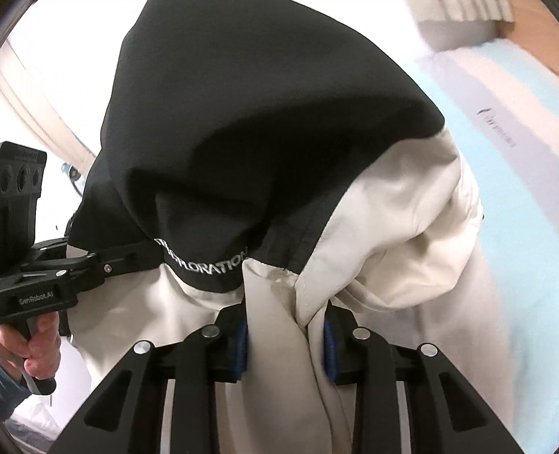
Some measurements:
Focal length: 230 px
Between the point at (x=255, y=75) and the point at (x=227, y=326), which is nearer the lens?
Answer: point at (x=255, y=75)
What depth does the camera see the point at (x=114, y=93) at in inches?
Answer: 2.8
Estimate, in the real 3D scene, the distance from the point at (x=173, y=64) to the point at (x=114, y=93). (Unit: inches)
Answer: 1.3
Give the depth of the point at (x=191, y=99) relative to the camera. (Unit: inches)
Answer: 3.1
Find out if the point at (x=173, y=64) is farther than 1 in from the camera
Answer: yes
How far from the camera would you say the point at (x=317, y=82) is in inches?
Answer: 2.9
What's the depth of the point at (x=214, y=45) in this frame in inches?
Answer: 2.7
